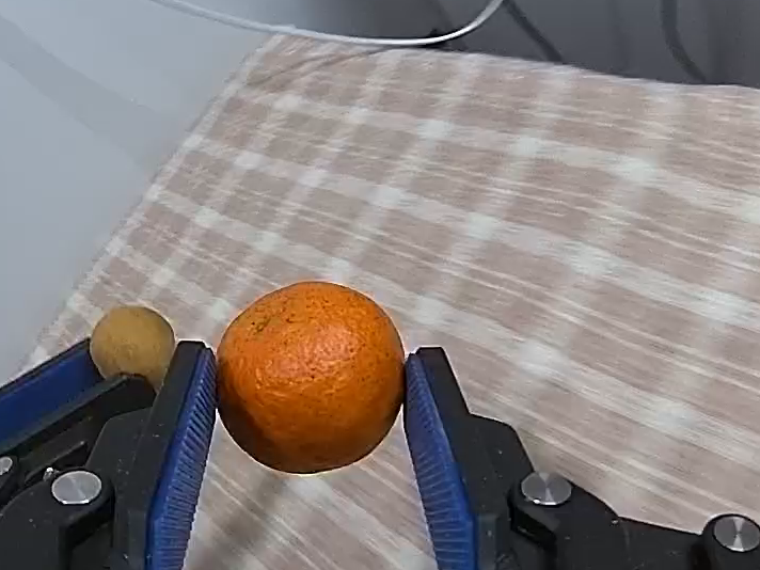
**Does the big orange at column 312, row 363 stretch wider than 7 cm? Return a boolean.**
false

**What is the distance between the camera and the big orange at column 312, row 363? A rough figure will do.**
11 cm

